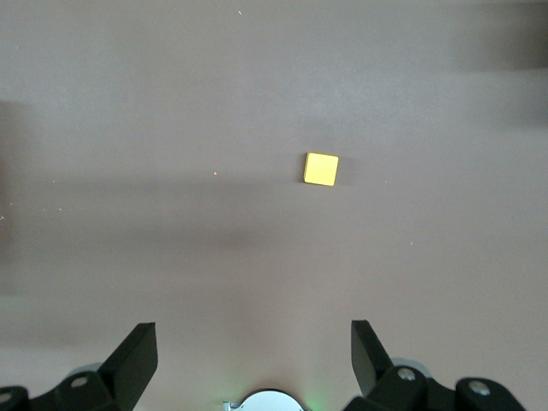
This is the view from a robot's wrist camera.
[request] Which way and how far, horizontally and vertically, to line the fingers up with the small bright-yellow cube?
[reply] Right by 8.8 centimetres, up by 7.7 centimetres.
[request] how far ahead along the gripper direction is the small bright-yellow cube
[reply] Approximately 39.7 centimetres.
